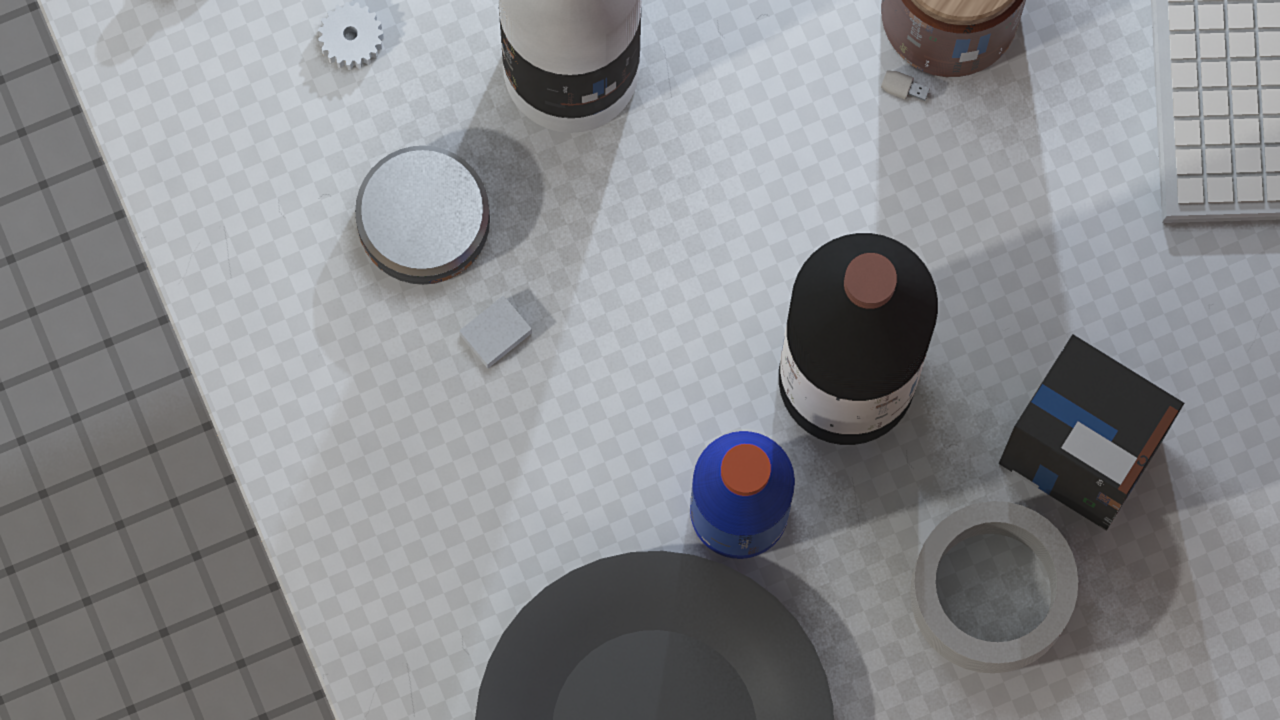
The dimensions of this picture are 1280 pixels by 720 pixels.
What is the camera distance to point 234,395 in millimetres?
3452

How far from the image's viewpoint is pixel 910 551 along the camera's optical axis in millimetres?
3436

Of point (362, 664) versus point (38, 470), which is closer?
point (362, 664)

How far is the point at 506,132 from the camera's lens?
3485 mm

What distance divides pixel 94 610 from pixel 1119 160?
1.18 metres

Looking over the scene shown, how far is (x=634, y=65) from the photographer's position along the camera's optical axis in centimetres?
341.9

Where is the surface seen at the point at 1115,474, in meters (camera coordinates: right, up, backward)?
(0.290, -0.070, -3.309)

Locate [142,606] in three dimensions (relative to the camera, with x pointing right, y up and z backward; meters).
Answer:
(-0.398, -0.197, -4.335)

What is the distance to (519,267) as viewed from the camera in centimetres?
346.9

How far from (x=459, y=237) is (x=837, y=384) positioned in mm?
308

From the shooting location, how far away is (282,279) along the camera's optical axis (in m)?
3.47

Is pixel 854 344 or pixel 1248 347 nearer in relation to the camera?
pixel 854 344

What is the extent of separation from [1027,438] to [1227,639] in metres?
0.21

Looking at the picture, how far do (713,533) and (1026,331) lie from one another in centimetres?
25.5

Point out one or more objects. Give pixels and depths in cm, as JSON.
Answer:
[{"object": "box", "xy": [1089, 432], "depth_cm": 331.3}]

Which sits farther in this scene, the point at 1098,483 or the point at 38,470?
the point at 38,470

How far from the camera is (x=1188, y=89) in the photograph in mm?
3480

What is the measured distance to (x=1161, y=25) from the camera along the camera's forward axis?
11.442 ft
